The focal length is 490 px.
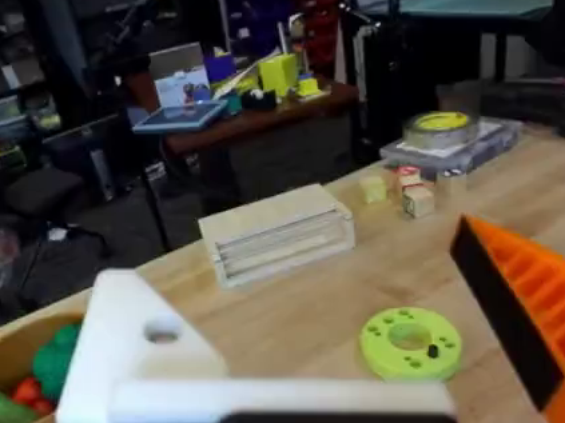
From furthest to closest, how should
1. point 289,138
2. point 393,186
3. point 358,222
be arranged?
point 289,138, point 393,186, point 358,222

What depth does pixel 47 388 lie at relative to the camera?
1.291 feet

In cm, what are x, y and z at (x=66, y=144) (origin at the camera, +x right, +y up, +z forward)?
(-139.7, 43.2, 300.9)

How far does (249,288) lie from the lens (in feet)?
1.978

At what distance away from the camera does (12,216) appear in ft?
7.090

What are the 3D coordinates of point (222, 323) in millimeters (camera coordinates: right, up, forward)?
(-69, -129, 553)

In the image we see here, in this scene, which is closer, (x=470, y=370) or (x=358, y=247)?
(x=470, y=370)

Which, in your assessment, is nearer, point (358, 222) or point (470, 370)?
point (470, 370)

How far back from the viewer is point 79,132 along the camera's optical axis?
302.3 centimetres

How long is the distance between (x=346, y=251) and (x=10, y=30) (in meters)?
3.927

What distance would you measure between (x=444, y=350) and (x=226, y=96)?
1.466m

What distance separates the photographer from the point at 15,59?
11.983 ft

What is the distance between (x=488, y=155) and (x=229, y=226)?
0.429 m

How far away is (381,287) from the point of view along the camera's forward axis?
0.567 meters

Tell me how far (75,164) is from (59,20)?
3.747 ft

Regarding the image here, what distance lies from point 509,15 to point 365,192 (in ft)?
4.539

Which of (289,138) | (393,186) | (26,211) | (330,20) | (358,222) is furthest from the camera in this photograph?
(330,20)

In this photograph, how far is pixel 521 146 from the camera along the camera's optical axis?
32.79 inches

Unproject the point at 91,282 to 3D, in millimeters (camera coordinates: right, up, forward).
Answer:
(-955, -355, 2344)

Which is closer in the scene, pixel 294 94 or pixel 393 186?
pixel 393 186

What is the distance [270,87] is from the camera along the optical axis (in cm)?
180.5

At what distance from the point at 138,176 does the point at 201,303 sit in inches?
119.03

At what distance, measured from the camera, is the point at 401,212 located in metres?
0.709
